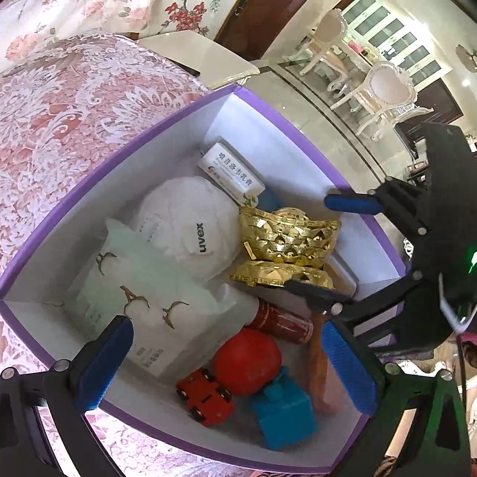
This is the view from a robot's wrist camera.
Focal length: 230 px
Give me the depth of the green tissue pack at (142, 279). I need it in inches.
It's 5.6 inches away.

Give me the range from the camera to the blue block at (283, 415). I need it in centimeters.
Approximately 15.2 centimeters.

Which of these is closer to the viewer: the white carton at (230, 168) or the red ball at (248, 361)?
The red ball is nearer the lens.

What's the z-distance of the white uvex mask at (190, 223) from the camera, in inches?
The camera is 7.8 inches from the white uvex mask at (190, 223).

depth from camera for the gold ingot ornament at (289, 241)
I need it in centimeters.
The gold ingot ornament at (289, 241) sits about 19.4 centimeters away.

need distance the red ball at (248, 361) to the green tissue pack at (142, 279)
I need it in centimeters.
Estimated: 11.1 centimeters.

